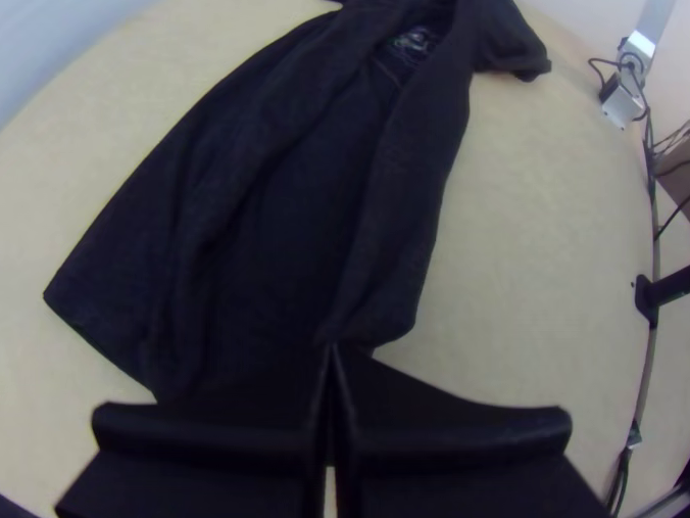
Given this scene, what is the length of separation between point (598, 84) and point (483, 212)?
0.48 meters

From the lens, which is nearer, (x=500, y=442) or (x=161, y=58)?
(x=500, y=442)

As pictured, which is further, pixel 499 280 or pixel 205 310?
pixel 499 280

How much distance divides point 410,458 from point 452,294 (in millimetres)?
223

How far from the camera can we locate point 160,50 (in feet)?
1.02

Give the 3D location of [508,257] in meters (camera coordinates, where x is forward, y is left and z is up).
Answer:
(0.275, -0.138, 0.001)

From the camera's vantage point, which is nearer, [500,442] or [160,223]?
[500,442]

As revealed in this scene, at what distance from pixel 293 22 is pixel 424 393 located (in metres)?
0.44

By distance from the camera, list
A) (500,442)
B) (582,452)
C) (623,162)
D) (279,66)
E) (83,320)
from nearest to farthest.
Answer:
(500,442) < (83,320) < (582,452) < (279,66) < (623,162)

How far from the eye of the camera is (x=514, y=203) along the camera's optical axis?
0.30m

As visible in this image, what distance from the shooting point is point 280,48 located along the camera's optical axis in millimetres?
310

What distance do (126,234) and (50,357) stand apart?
0.11 m

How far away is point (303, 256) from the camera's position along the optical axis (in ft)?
0.80

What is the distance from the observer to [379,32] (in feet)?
1.11

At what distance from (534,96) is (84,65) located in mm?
573

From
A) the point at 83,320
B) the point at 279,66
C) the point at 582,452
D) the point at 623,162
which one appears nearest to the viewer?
the point at 83,320

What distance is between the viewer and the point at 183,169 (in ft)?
0.80

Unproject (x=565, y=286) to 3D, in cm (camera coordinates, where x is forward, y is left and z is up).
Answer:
(27.5, -20.1, -2.4)

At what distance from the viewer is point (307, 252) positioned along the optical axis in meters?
0.25

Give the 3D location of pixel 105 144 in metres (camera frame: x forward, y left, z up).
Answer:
(0.256, 0.217, 0.106)

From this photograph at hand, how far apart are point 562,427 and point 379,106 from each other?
0.31 meters

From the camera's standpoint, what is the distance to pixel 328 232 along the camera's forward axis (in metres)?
0.26

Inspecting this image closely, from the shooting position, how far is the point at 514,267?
0.893ft
